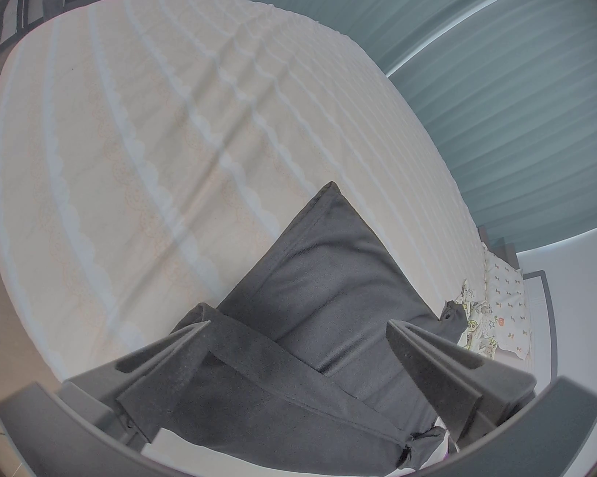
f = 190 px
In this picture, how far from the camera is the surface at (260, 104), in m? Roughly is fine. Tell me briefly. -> I'd say 0.22 m.
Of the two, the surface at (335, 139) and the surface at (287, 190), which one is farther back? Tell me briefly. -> Probably the surface at (335, 139).
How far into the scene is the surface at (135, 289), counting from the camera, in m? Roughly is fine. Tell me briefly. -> I'd estimate 0.11 m.
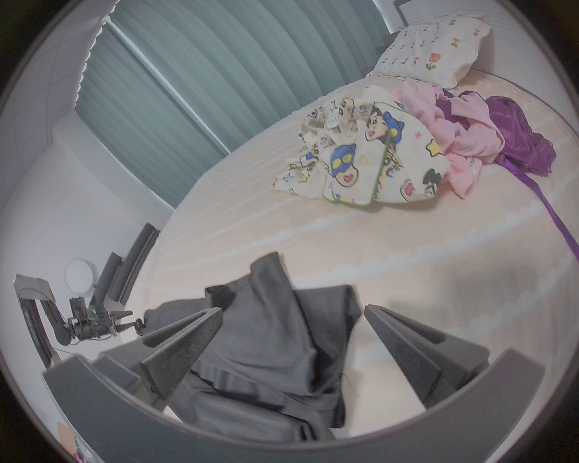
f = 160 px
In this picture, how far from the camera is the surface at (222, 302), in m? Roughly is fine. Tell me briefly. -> I'd say 0.21 m.
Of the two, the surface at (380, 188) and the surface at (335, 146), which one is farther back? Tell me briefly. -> Probably the surface at (335, 146).
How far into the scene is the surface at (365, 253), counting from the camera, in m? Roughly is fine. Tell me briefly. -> I'd estimate 0.15 m.
